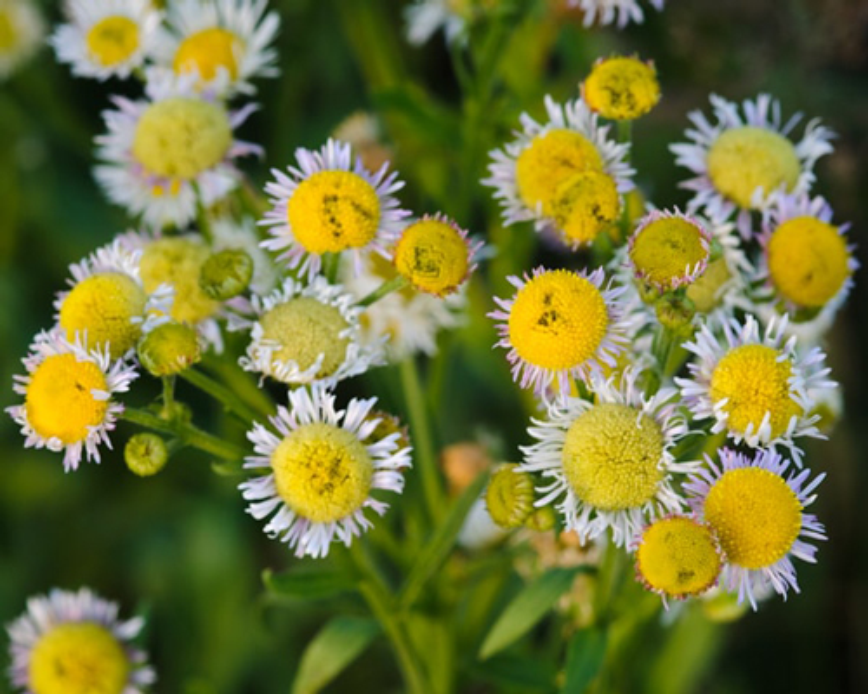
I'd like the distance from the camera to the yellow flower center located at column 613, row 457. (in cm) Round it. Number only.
15

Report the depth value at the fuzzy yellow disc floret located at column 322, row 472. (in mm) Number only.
151

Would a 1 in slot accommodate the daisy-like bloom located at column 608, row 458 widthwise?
Yes.

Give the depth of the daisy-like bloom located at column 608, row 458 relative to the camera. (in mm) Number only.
149

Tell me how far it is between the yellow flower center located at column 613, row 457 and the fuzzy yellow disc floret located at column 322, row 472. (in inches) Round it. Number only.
1

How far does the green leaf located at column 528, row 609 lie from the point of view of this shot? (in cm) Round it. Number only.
16

